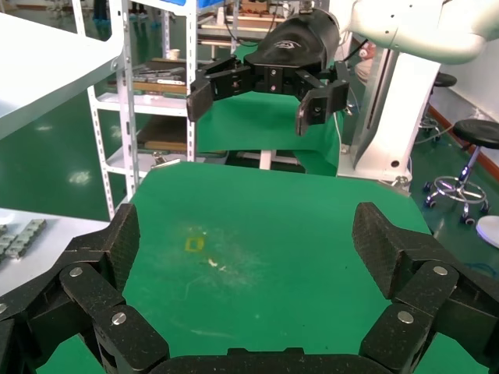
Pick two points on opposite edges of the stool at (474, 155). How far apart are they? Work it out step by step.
Real size ≈ 56.1 cm
Edges: (455, 200), (490, 121)
Size in the image = √((490 - 455)² + (200 - 121)²) = 86 px
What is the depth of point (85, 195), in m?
2.158
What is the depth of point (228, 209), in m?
0.681
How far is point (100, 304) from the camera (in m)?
0.093
